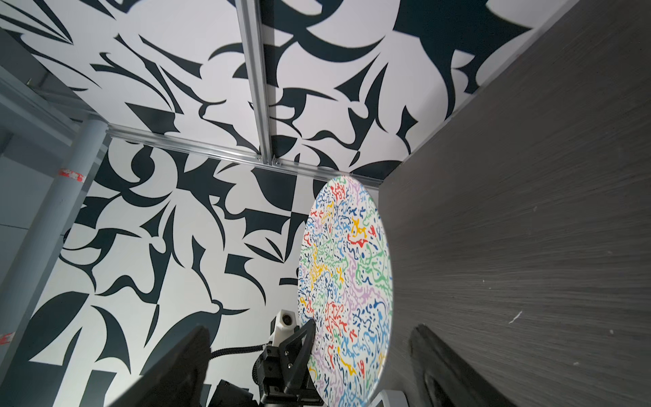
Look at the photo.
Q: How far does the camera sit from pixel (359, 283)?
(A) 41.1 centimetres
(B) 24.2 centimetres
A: (B)
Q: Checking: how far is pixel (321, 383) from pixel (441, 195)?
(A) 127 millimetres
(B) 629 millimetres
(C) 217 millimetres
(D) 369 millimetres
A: (D)
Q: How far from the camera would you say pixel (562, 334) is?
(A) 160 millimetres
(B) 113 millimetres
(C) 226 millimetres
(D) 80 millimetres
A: (C)
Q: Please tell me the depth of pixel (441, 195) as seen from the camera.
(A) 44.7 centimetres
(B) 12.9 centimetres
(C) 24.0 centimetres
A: (A)
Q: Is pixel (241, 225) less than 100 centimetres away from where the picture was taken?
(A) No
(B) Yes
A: (B)
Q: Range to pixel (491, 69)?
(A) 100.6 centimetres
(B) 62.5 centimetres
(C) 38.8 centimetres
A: (C)
